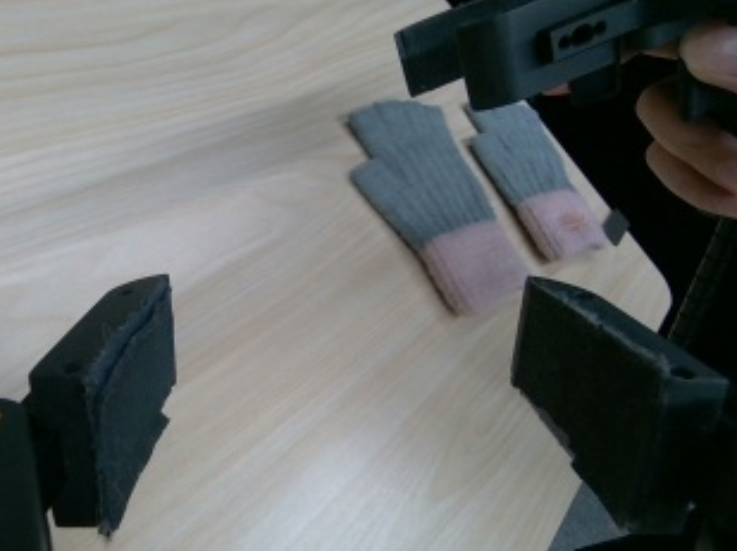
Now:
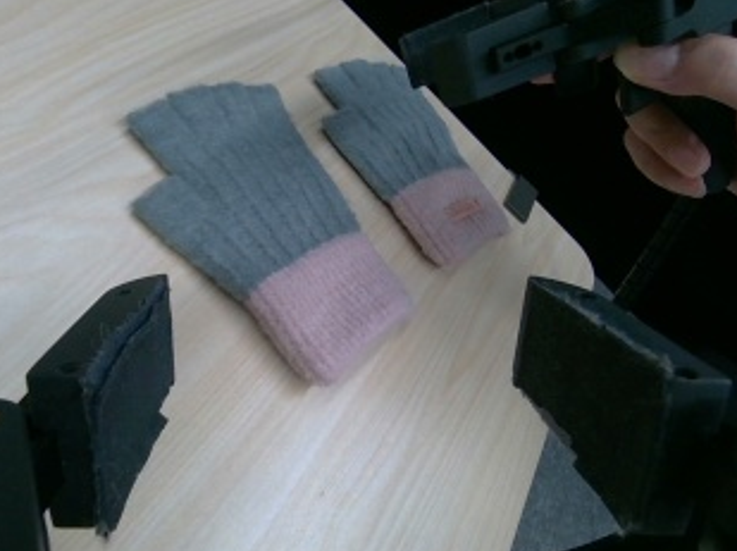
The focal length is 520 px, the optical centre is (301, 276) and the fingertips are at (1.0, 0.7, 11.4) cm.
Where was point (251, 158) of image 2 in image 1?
[426, 156]
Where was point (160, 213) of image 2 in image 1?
[368, 181]
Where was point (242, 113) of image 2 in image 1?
[420, 124]
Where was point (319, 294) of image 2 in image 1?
[470, 255]
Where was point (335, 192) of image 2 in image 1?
[479, 189]
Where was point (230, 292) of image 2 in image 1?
[410, 242]
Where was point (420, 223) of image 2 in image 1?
[539, 225]
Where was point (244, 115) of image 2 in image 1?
[421, 126]
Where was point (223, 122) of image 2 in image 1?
[407, 128]
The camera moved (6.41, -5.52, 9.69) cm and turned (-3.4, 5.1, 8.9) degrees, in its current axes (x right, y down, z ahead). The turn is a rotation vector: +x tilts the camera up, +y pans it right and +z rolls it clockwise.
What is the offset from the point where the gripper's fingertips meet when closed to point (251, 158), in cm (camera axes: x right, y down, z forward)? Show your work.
Same point in image 1: (426, 156)
Lens distortion: small
Without the rotation = (426, 156) rotated by (3.4, -5.1, -8.9) degrees = (357, 111)
Disparity in x = 357 - 251 = 106 px
Pixels from centre = 357 - 301 = 56 px
Depth = (focal length * move right - pixels from centre * move ahead) / disparity = (520 * 6.41 - 56 * 9.69) / 106 = (3333.2 - 542.64) / 106 = 2790.56 / 106 = 26.3 cm
Right of the camera = (x - centre x) * depth / focal length = (251 - 301) * 26.3 / 520 = -2.5 cm
Down from the camera = (y - centre y) * depth / focal length = (158 - 276) * 26.3 / 520 = -6.0 cm
Offset = (right, down, depth) - fingertips = (-2.5, -6.0, 26.3) - (1.0, 0.7, 11.4) = (-3.5, -6.7, 14.9) cm
Between the fingers? no
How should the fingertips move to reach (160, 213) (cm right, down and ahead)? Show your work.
Same point in image 1: (368, 181)
Lens distortion: small
Without the rotation = (368, 181) rotated by (3.4, -5.1, -8.9) degrees = (304, 144)
Disparity in x = 304 - 160 = 144 px
Pixels from centre = 304 - 301 = 3 px
Depth = (focal length * move right - pixels from centre * move ahead) / disparity = (520 * 6.41 - 3 * 9.69) / 144 = (3333.2 - 29.07) / 144 = 3304.13 / 144 = 22.9 cm
Right of the camera = (x - centre x) * depth / focal length = (160 - 301) * 22.9 / 520 = -6.2 cm
Down from the camera = (y - centre y) * depth / focal length = (213 - 276) * 22.9 / 520 = -2.8 cm
Offset = (right, down, depth) - fingertips = (-6.2, -2.8, 22.9) - (1.0, 0.7, 11.4) = (-7.2, -3.5, 11.5) cm
Between the fingers? no
